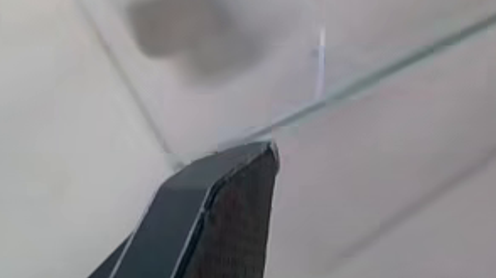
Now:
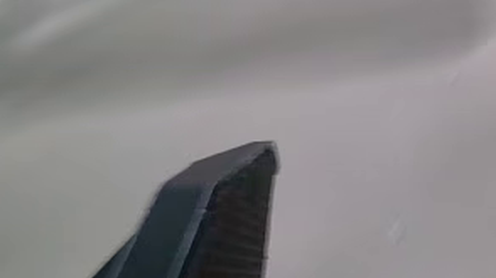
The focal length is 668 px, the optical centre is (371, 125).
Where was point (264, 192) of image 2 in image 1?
on the gripper
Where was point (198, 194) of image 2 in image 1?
on the gripper
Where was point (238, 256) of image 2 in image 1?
on the gripper
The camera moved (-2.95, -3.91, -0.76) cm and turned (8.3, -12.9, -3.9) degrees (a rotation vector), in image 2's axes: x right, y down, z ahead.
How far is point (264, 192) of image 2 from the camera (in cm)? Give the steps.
Match in image 1: it moves with the camera, so can't triangulate
Depth by eye ≈ 9.4 cm
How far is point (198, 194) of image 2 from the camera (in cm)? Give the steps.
Match in image 1: it moves with the camera, so can't triangulate
Depth by eye ≈ 7.5 cm
